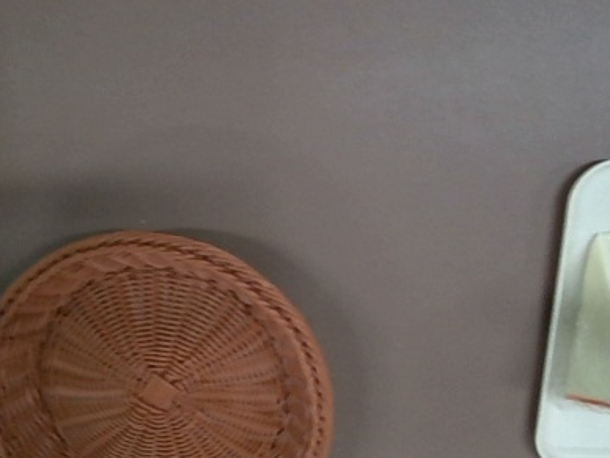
In this picture, how far from the camera is the spot at (395, 307)? Report lengths in m.
0.513 m
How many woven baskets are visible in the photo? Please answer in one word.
One
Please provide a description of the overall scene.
The photo shows a plain greyish-brown surface viewed from above. An empty, round, reddish-brown woven basket occupies the lower left and is cut off by the frame. At the right edge, a whitish tray with rounded corners is partly visible, holding a pale, wedge-like item with a reddish lower edge.
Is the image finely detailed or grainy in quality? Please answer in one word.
Grainy
